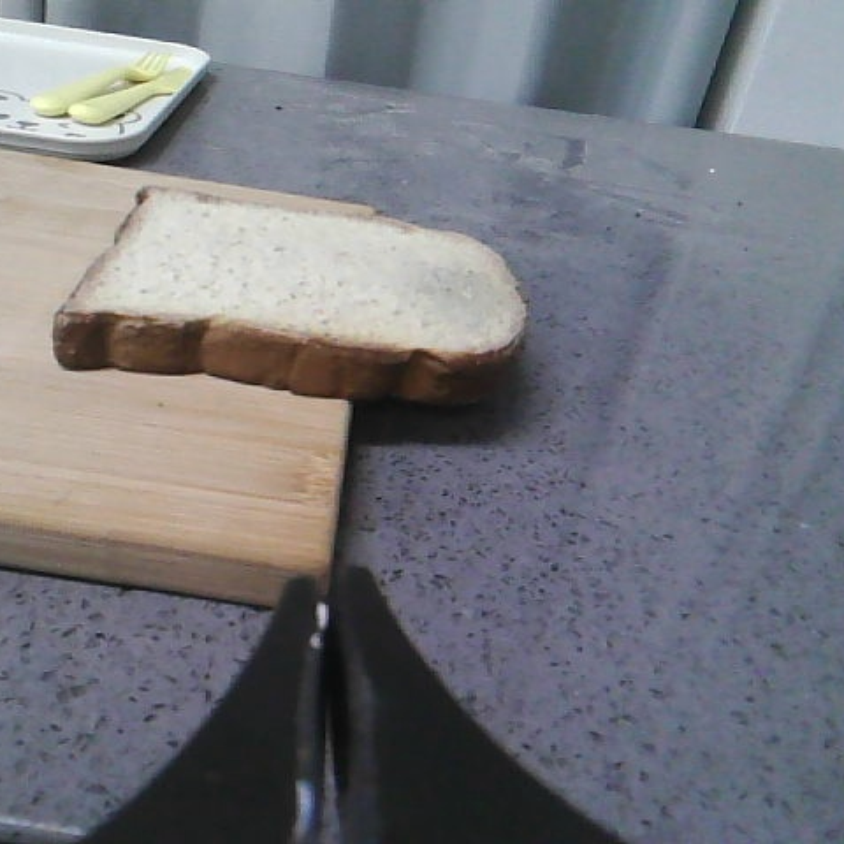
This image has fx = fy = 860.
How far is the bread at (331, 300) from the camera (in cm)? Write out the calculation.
Physical size ≈ 13.6 cm
Edge pixels: (83, 276), (524, 320)
Apparent size = sqrt((524 - 83)^2 + (320 - 276)^2) = 443 px
Depth = focal length * physical size / apparent size = 860 * 13.6 / 443 = 26.4 cm
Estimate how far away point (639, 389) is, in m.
0.311
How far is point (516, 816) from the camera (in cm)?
6.2
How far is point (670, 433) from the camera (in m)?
0.287
